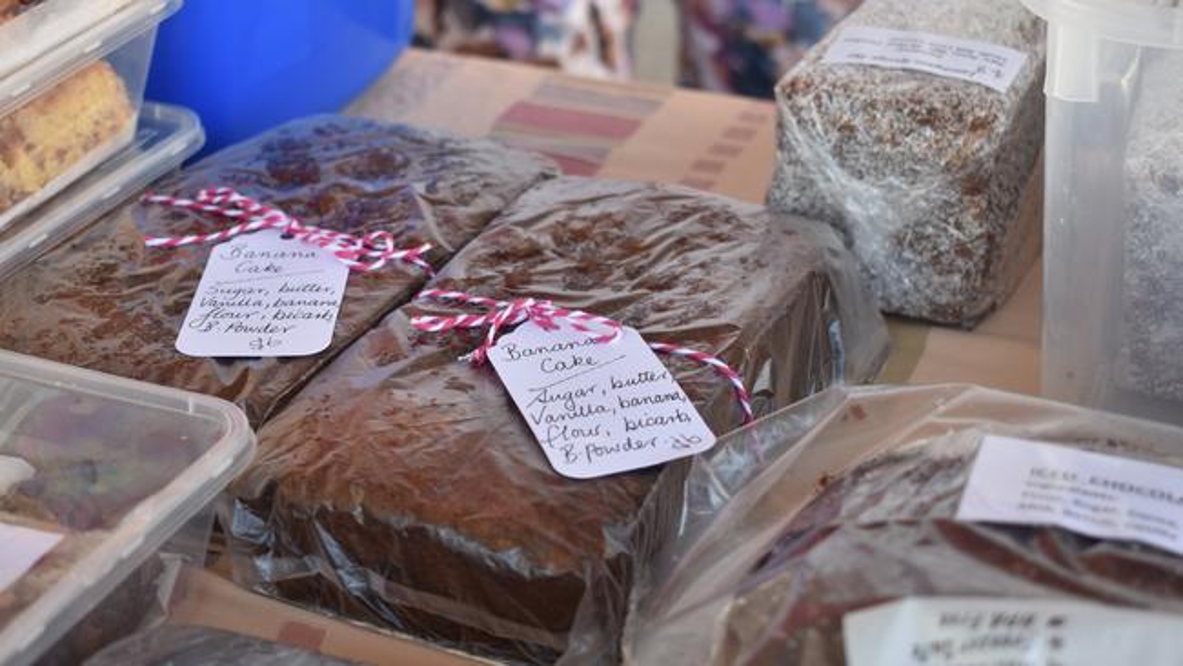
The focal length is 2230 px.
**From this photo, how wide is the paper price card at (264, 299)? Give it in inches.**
2.0 in or so.

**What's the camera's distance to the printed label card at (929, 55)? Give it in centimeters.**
About 96.0 cm.

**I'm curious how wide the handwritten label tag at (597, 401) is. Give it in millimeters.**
61 mm wide.

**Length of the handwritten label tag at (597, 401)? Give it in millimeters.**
88 mm, roughly.

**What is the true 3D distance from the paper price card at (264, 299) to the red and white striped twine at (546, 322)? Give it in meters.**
Straight line: 0.121 m.

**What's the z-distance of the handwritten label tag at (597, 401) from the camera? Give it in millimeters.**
Roughly 843 mm.

